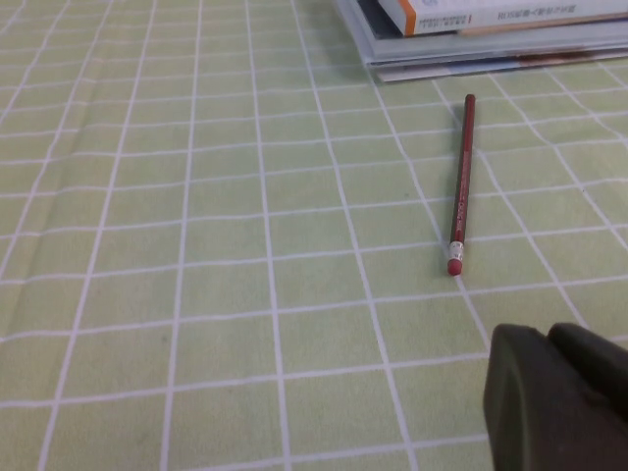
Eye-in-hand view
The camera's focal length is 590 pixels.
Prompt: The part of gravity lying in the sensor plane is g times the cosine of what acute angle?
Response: 40 degrees

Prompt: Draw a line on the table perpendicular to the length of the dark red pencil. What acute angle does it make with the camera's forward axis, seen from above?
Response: 76 degrees

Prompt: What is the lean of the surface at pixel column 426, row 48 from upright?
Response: 7 degrees

